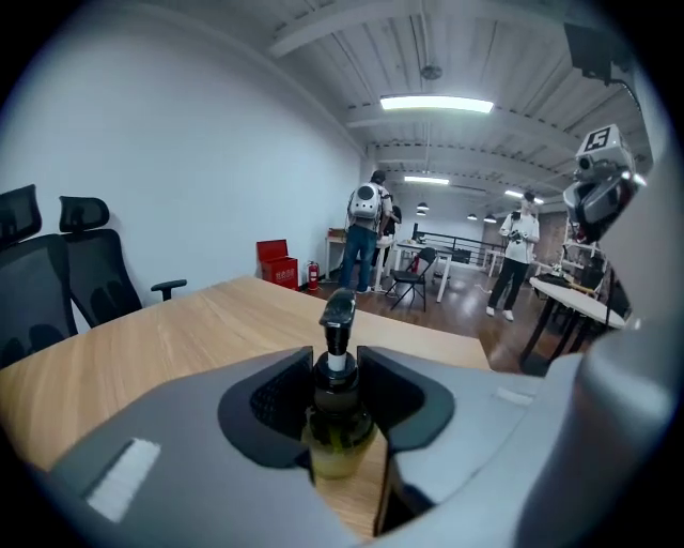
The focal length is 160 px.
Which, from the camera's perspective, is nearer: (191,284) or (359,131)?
(191,284)

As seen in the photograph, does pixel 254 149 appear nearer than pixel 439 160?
Yes

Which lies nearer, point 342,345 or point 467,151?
point 342,345

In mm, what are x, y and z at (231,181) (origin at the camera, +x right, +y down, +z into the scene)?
(-716, -597, 859)

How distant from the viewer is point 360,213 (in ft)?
5.137

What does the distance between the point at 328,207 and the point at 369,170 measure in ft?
4.479

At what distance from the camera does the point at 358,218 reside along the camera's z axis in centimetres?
163.1

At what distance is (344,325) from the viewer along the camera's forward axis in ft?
0.246

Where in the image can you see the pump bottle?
[340,444]

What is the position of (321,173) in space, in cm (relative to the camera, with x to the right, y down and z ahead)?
(-21.6, -110.6, 164.3)

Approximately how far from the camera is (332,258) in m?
2.183

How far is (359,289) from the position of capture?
1834 millimetres

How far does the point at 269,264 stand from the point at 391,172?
359.0 centimetres

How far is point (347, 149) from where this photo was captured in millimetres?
2004

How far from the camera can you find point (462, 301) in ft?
5.553

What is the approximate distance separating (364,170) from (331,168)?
1104 millimetres

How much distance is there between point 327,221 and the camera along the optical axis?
194.3cm

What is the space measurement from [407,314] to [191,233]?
1.744 metres
